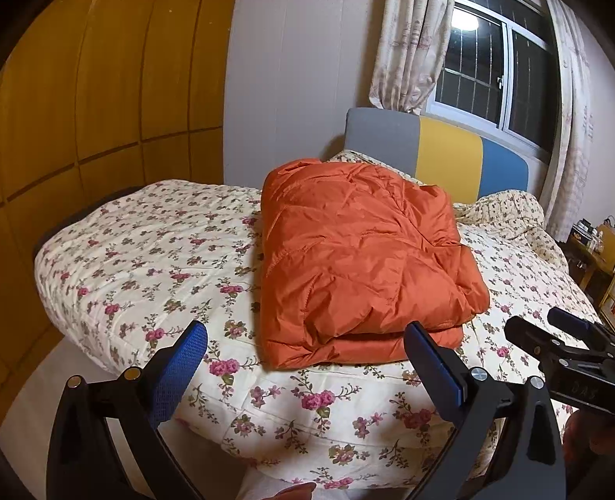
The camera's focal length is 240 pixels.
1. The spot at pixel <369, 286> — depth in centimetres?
19.7
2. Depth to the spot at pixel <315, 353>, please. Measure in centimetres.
20.0
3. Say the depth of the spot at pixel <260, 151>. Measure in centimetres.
170.8
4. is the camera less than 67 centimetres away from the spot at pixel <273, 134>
No.
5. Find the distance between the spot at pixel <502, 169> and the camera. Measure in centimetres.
97.6
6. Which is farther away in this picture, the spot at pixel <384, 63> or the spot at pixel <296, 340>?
spot at pixel <384, 63>
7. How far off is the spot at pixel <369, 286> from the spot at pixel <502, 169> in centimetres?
139.9
